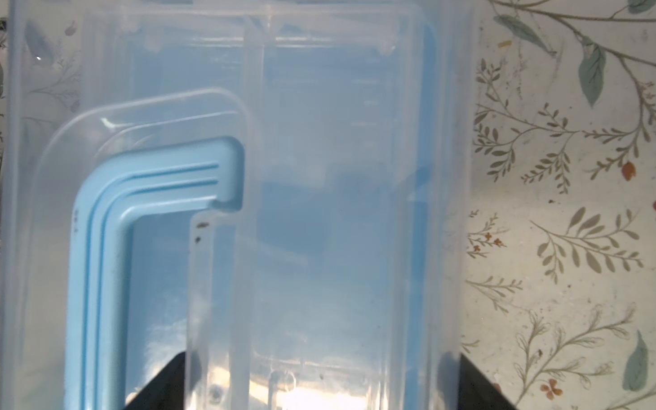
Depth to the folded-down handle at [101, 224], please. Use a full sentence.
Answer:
The folded-down handle at [101, 224] has a depth from the camera of 9.0 centimeters.
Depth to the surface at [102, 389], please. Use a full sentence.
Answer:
The surface at [102, 389] has a depth from the camera of 9.4 centimeters.
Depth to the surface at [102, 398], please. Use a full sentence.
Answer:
The surface at [102, 398] has a depth from the camera of 9.4 centimeters.
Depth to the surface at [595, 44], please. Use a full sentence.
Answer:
The surface at [595, 44] has a depth from the camera of 18.9 centimeters.
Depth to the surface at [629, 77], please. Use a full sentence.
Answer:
The surface at [629, 77] has a depth from the camera of 18.8 centimeters.
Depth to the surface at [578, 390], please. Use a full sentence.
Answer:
The surface at [578, 390] has a depth from the camera of 19.6 centimeters.
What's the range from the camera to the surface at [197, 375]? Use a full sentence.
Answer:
Relative to the camera, the surface at [197, 375] sits at a depth of 9.0 centimeters.
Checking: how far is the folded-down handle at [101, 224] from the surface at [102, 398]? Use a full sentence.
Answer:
The surface at [102, 398] lies at a distance from the folded-down handle at [101, 224] of about 5.2 centimeters.
